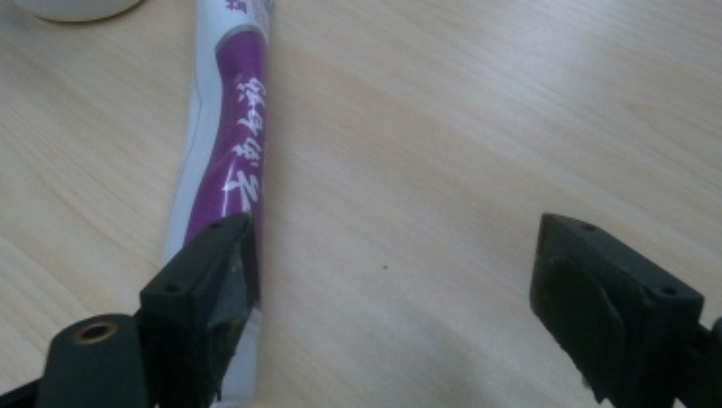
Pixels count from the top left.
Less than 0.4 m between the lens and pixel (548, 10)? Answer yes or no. yes
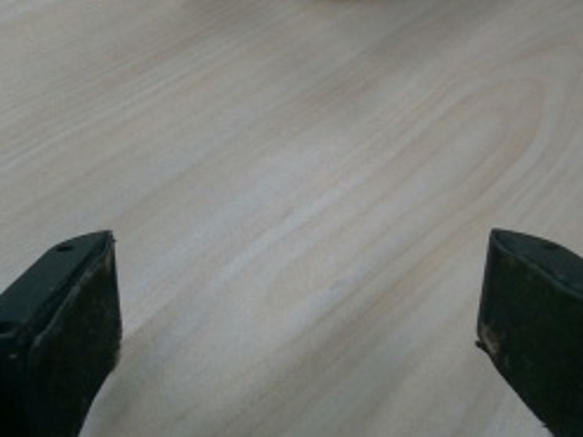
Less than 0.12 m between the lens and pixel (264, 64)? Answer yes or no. no
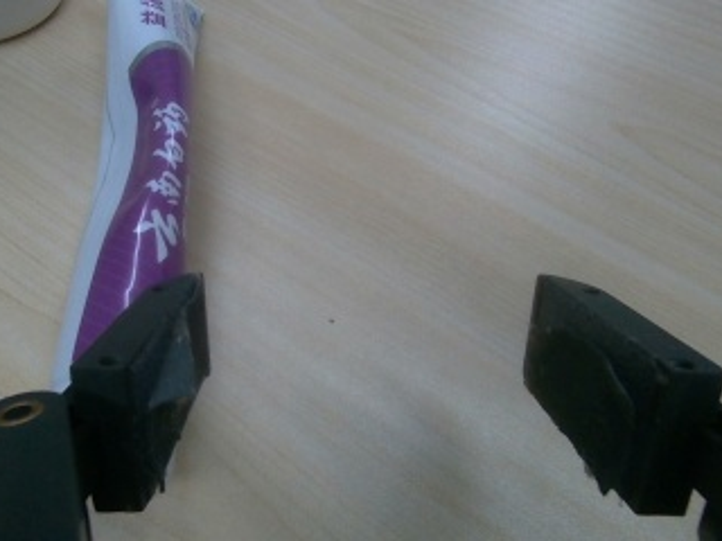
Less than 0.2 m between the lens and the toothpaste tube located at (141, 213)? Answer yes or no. yes
